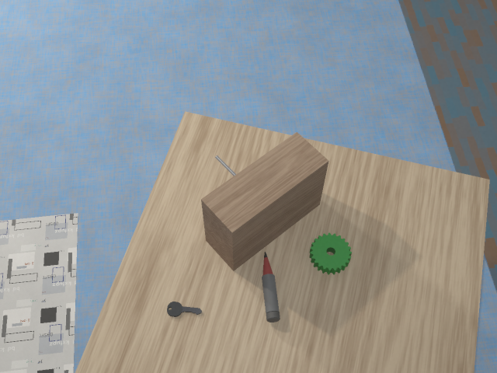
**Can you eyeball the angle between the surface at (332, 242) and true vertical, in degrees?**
90

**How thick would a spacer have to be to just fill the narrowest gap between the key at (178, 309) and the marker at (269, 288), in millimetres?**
76

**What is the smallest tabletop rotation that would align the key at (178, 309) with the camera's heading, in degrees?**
85

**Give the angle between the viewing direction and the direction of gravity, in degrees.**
32

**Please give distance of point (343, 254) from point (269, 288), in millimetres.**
106

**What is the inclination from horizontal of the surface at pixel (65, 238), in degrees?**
0

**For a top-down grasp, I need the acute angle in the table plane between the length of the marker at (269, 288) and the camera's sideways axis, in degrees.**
84

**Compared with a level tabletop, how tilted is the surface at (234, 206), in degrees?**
0

